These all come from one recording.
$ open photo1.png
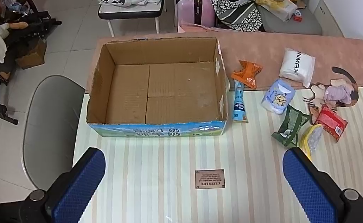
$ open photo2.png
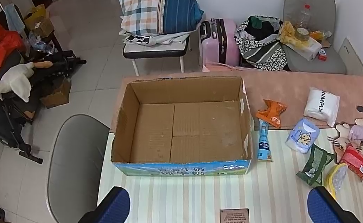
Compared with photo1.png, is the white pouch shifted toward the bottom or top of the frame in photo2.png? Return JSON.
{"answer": "bottom"}

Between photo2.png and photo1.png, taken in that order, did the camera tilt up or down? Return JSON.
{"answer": "down"}

